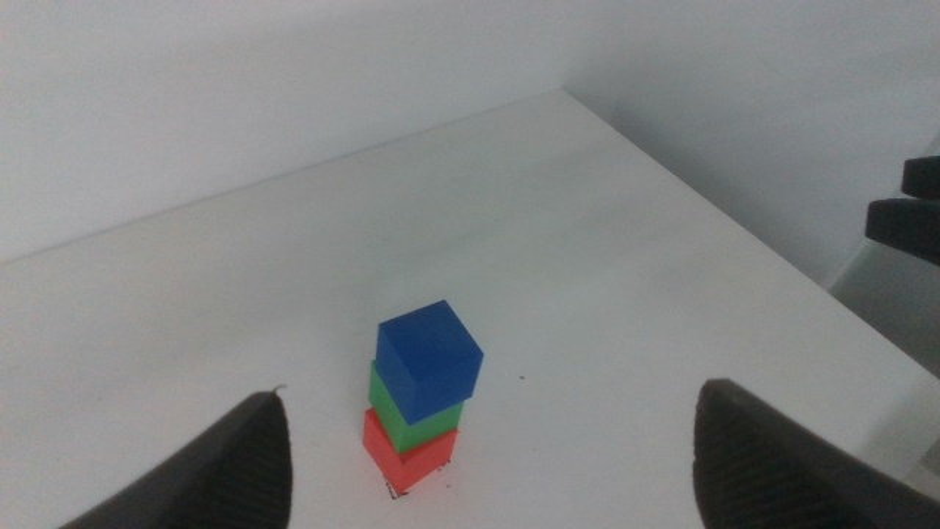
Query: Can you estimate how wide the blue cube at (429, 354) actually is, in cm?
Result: 6.3 centimeters
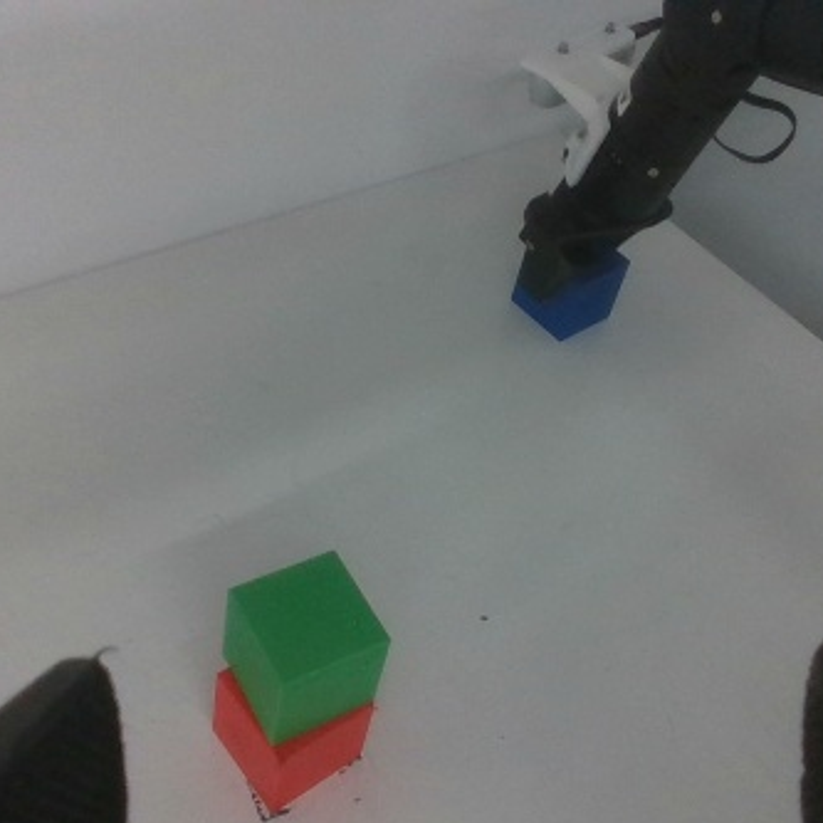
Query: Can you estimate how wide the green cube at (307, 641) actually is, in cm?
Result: 6.2 centimeters
